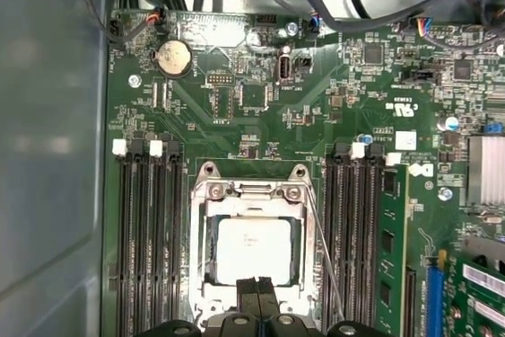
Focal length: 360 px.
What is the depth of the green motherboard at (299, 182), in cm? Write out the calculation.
Real size ≈ 22.5 cm
Edge pixels: (105, 179), (467, 185)
Size in pixels = √((467 - 105)² + (185 - 179)²) = 362 px
Depth = focal length × real size / size in pixels = 360 × 22.5 / 362 = 22.4 cm
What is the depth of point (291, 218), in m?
0.214
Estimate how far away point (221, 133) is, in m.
0.217
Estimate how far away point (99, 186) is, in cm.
20.9
